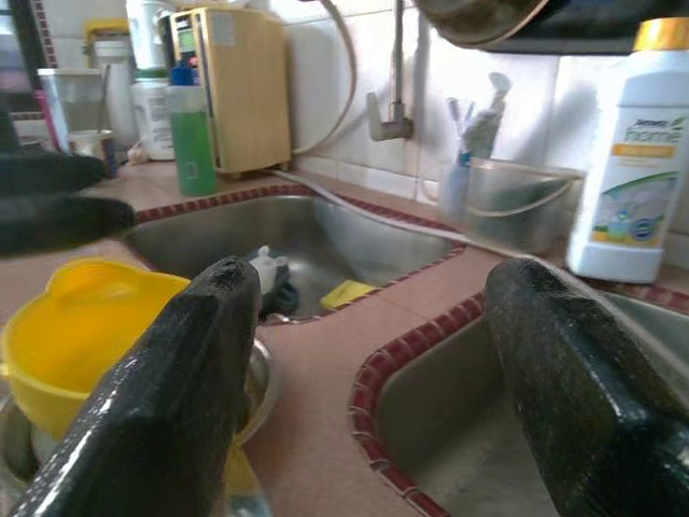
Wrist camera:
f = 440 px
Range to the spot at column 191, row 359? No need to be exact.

The estimated depth of the spot at column 191, row 359 from the camera is 6 centimetres.

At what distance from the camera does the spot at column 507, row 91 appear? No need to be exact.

The distance from the camera to the spot at column 507, row 91 is 46 centimetres.

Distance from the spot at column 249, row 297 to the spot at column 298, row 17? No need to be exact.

From the spot at column 298, row 17 to the spot at column 249, row 297 it is 82 centimetres.

